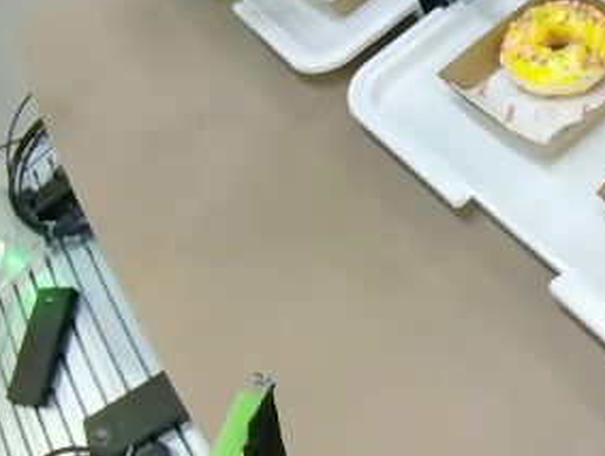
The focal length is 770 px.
Please estimate how far the spot at pixel 556,285 lies from the spot at pixel 246,46. Answer in meters. Return JSON.
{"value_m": 0.450}

Give the depth of the spot at pixel 52,332 relative to the camera. Answer in meters. Return JSON.
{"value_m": 0.890}

Who is nearer to the camera, the spot at pixel 304,392 or the spot at pixel 246,46? Return JSON.
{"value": "spot at pixel 304,392"}

Find the real distance, not the image one, between the spot at pixel 52,332 and the spot at pixel 304,392. Answer in meters. Return JSON.
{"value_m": 0.451}

